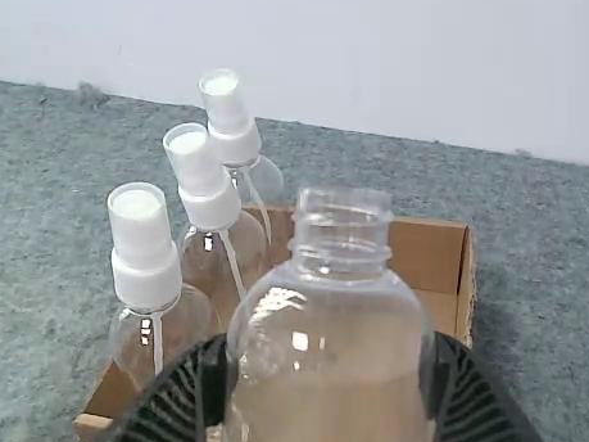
The surface at (x=158, y=17) is it farther from camera than the surface at (x=78, y=269)? Answer: Yes.
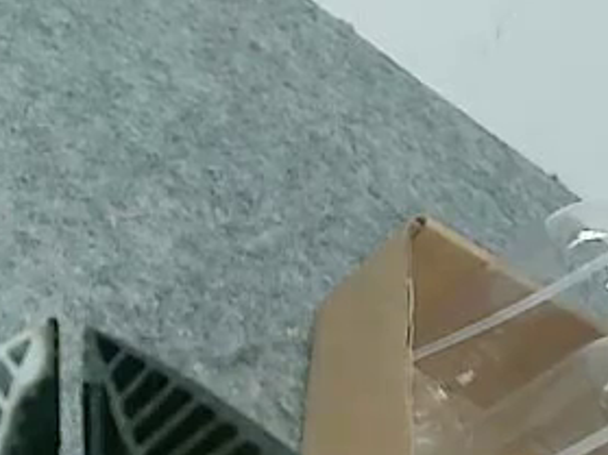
The surface at (x=602, y=31) is it farther from camera than the surface at (x=463, y=286)? Answer: Yes.
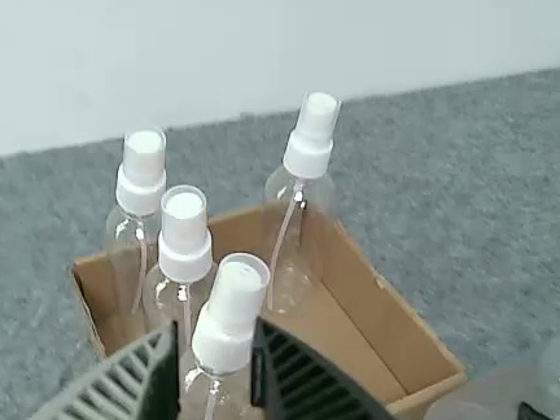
The surface at (x=205, y=52) is it farther from camera than the surface at (x=83, y=237)? Answer: Yes.
